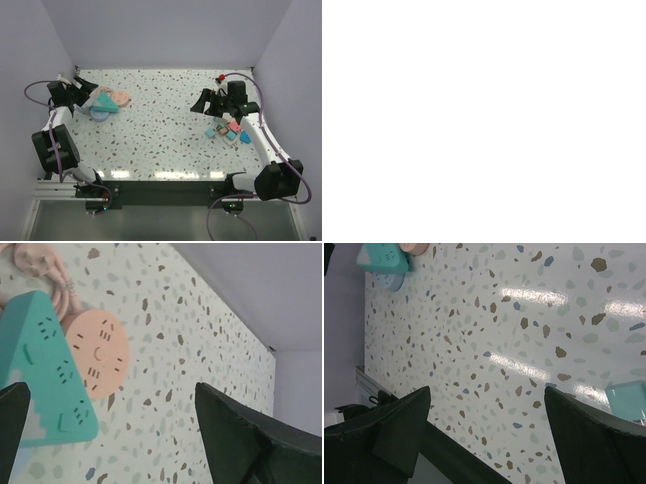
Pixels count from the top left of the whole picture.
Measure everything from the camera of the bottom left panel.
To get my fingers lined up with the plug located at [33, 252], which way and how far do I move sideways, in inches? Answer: 3.0 in to the left
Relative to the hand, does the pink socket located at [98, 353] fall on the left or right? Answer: Left
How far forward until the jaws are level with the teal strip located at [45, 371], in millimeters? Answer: 53 mm
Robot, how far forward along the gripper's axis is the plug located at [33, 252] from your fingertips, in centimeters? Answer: 15.7 cm
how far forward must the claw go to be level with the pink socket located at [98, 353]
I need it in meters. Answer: 0.119 m
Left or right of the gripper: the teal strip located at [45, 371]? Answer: Left
